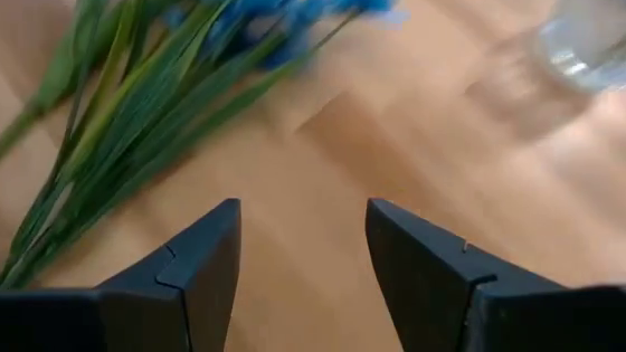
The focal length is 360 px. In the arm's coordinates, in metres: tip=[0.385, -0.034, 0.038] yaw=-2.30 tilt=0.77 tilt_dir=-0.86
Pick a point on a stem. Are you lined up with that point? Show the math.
Stem: pixel (13, 133)
Going straight down, the gripper lands at: (285, 240)
Gap right in the image: about -0.117 m
Gap up in the image: about 0.041 m
Image right, in the arm's axes = (cos(yaw), sin(yaw)) = (cos(-2.30), sin(-2.30)) = (-0.666, -0.746)
Image up, in the arm's axes = (-sin(yaw), cos(yaw)) = (0.746, -0.666)
Move = gap right * image right + gap up * image up = -0.117 * (-0.666, -0.746) + 0.041 * (0.746, -0.666) = (0.109, 0.060) m
Goal = tip + move = (0.385, -0.034) + (0.109, 0.060) = (0.494, 0.026) m
Distance to move = sqrt(0.109^2 + 0.060^2) = 0.124 m
Lined up (within 0.02 m)? 0.124 >= 0.02, so no
